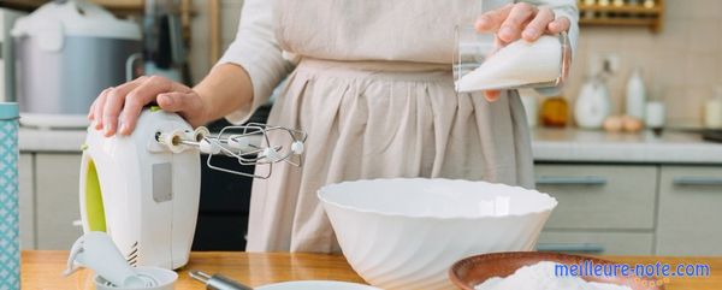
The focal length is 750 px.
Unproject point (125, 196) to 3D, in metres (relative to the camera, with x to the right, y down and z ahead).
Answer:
(-0.24, 0.05, 0.75)

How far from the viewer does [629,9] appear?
219 centimetres

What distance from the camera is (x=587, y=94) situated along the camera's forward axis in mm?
2240

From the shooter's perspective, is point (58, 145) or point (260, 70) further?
point (58, 145)

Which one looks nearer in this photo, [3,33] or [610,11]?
[3,33]

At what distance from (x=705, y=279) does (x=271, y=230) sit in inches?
22.8

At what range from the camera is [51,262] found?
2.71 ft

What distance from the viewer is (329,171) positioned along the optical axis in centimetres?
104

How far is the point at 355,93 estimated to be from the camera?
1.03 metres

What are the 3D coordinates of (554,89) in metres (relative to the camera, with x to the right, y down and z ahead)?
(0.26, -0.08, 1.02)

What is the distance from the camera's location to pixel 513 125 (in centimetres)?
109

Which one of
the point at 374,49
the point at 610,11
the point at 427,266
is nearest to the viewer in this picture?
the point at 427,266

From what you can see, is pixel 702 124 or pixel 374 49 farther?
pixel 702 124

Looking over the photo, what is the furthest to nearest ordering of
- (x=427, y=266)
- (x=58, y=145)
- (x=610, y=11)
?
(x=610, y=11), (x=58, y=145), (x=427, y=266)

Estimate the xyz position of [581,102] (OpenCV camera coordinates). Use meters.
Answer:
(0.67, -0.13, 2.25)

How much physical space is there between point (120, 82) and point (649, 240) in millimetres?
1346

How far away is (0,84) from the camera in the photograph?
1814 mm

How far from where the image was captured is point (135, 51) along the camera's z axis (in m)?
1.84

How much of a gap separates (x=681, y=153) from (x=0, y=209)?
5.21ft

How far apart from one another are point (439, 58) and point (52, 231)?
1183 mm

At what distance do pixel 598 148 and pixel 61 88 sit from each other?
1.28 metres

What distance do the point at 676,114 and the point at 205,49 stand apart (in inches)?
58.5

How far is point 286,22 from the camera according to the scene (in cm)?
104
